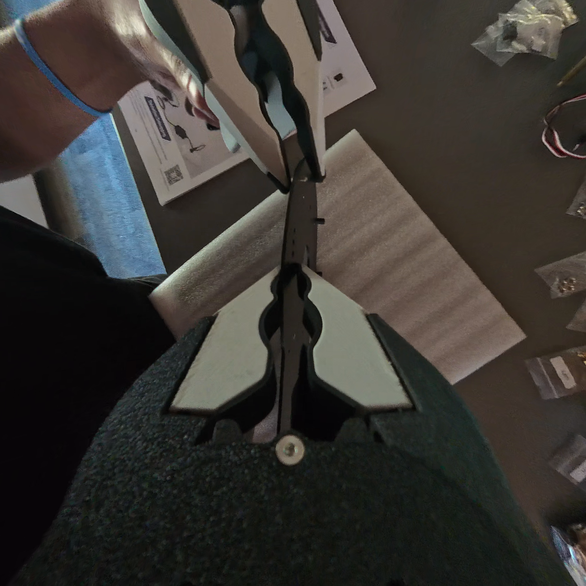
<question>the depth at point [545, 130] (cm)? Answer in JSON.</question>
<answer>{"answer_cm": 24.2}</answer>
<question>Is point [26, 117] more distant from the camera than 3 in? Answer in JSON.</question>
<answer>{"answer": true}</answer>
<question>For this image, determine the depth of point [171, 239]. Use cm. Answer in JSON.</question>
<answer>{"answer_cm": 30.7}</answer>
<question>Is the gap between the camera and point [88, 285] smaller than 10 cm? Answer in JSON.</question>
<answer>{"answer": false}</answer>
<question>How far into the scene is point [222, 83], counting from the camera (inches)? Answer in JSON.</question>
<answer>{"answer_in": 4.9}</answer>
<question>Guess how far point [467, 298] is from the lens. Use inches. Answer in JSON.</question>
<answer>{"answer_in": 9.9}</answer>
